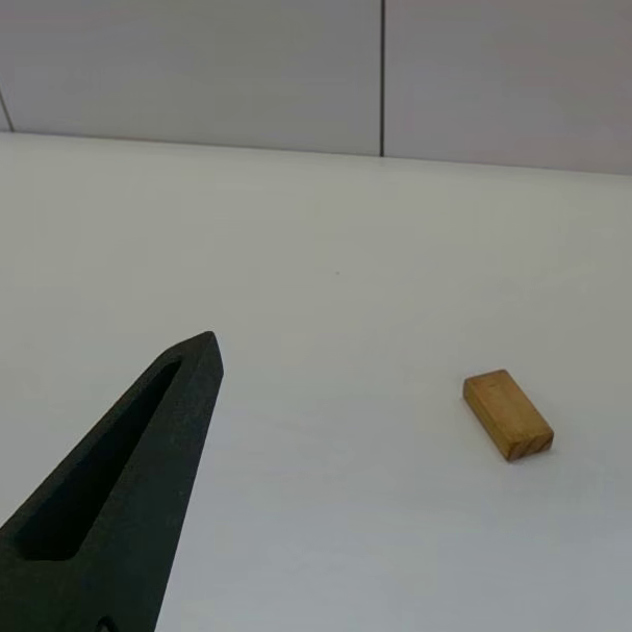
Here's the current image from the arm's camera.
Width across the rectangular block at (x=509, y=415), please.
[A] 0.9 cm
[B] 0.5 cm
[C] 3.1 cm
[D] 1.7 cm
C
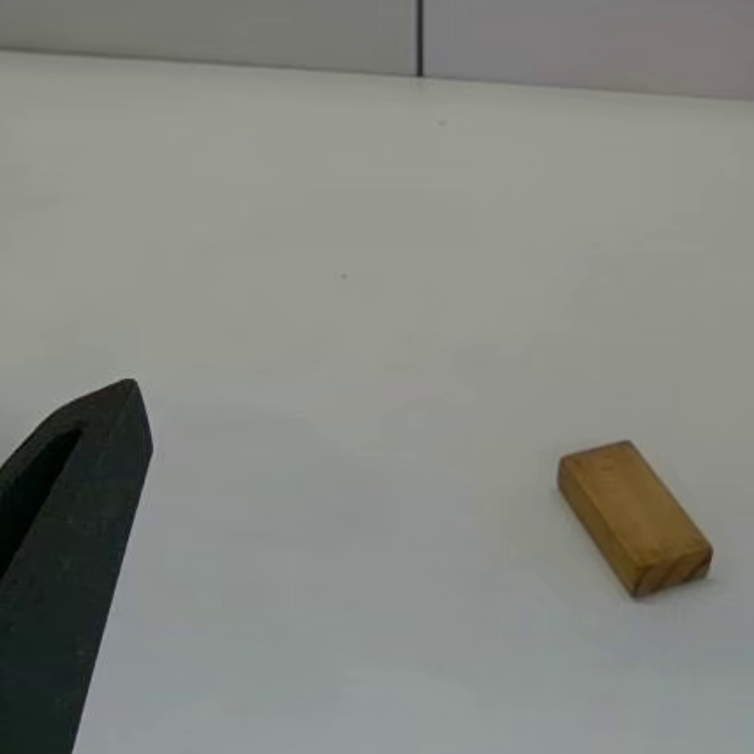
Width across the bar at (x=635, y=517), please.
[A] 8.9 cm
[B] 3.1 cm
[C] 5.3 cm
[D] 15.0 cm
B
